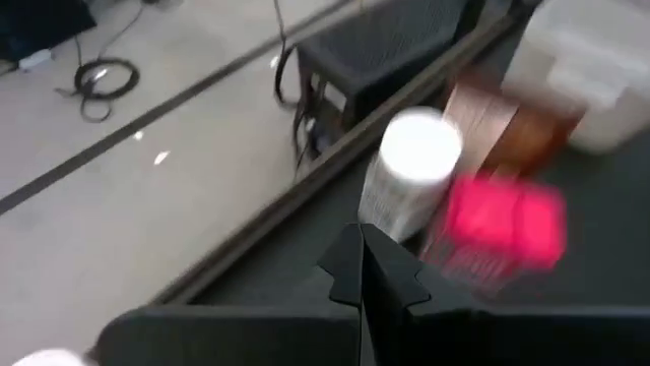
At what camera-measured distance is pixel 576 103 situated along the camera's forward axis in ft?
0.991

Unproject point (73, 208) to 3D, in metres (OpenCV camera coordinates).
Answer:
(-0.954, 0.084, 1.223)

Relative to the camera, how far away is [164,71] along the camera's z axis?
160.8cm

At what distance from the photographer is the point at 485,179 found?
208 mm

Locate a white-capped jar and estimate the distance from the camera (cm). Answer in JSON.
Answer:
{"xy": [412, 174], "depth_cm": 18.7}

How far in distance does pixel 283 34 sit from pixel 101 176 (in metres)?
1.126

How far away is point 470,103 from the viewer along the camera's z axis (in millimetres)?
213

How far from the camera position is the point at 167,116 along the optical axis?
1.457m

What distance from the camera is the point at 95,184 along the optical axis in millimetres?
1277

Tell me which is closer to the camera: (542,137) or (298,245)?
(542,137)

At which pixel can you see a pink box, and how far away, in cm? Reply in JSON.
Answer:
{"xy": [504, 220], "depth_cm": 19.4}

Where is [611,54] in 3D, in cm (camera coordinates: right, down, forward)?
(24.4, -11.3, 28.0)

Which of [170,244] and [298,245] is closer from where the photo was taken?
[298,245]

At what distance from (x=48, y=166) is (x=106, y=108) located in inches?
13.42

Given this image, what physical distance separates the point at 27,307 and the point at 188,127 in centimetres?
82.6

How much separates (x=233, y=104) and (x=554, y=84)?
1.379 metres

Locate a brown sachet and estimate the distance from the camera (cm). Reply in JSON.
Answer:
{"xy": [488, 112], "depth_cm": 21.1}

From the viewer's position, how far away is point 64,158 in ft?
4.404

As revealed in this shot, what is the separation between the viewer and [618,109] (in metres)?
0.284

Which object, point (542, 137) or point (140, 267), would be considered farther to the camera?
point (140, 267)
